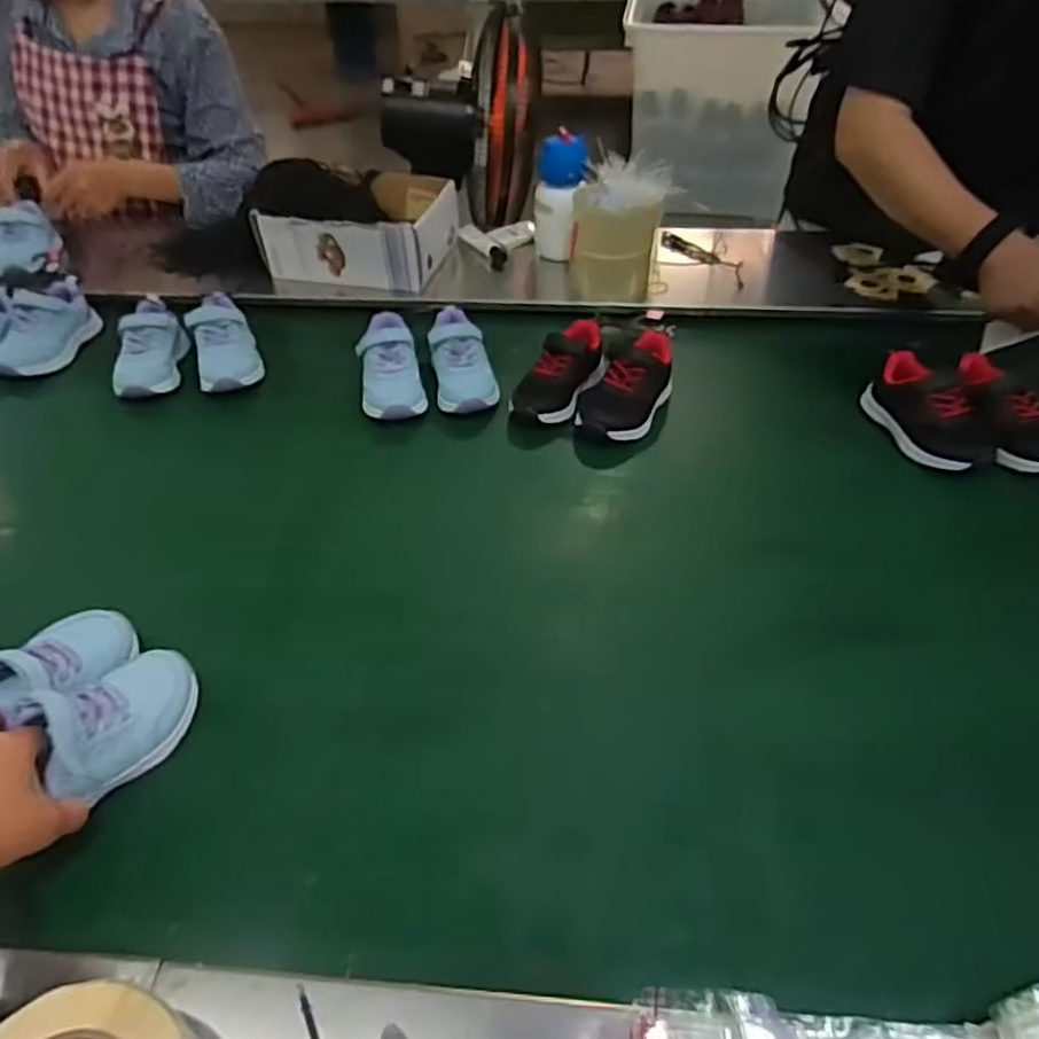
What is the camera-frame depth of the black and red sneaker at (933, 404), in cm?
74.6
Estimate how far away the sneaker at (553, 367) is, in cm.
81.1
